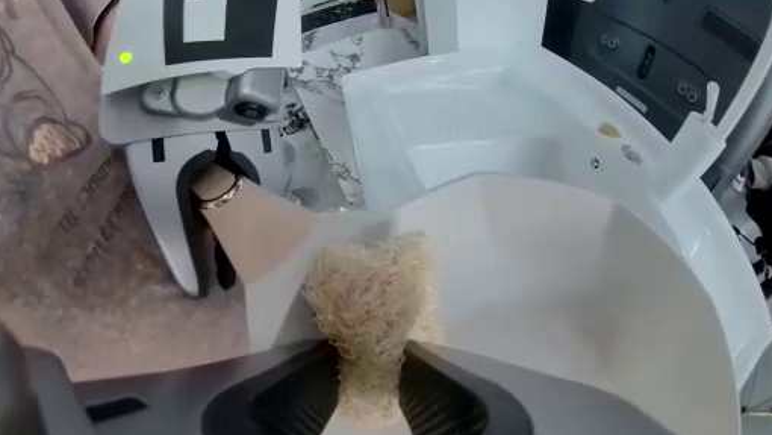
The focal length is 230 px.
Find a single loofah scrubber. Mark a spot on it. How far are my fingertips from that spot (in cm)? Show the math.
Where the fingertips would meet: at (359, 336), depth ~ 10.7 cm
Single loofah scrubber: at (370, 291), depth ~ 9.5 cm
Ahead = object depth - fingertip depth = 9.5 - 10.7 = -1.2 cm
Right of the fingertips ~ 0.5 cm
Down from the fingertips ~ -2.6 cm
Straight-line distance = sqrt(ahead**2 + right**2 + down**2) = sqrt((-1.2)**2 + 0.5**2 + (-2.6)**2) = 2.9 cm
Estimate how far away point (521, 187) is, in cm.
14.5
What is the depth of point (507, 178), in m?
0.146
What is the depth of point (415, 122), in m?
0.367
